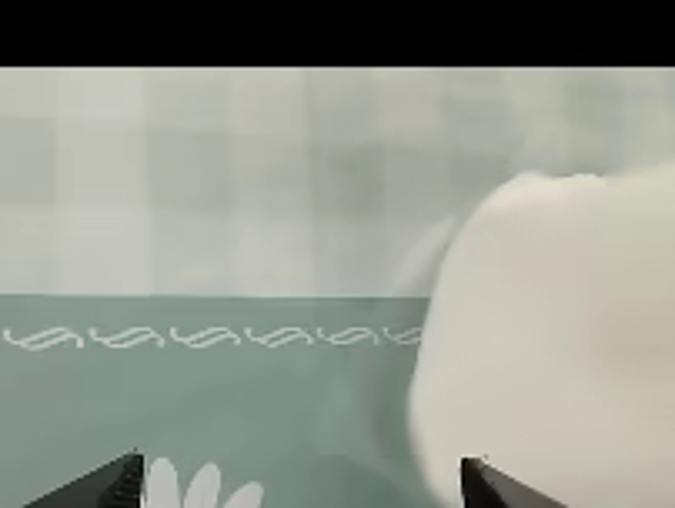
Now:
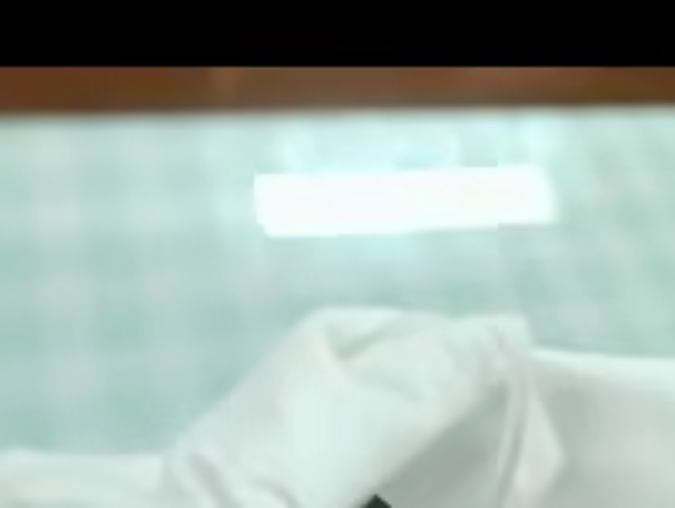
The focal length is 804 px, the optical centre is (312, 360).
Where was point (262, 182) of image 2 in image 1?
out of view
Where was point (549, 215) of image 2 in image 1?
out of view
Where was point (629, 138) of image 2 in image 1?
out of view
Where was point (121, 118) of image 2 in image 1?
out of view
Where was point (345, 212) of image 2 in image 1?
out of view
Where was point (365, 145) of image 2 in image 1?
out of view
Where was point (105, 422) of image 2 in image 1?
[120, 149]
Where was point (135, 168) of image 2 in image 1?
out of view
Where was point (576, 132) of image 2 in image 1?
out of view
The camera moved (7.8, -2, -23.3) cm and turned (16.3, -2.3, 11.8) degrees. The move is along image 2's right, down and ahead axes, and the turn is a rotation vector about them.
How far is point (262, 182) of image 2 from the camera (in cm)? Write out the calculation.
In image 1: out of view, so can't triangulate
Estimated depth ≈ 75.6 cm
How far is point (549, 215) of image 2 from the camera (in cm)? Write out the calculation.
In image 1: out of view, so can't triangulate
Estimated depth ≈ 82.6 cm
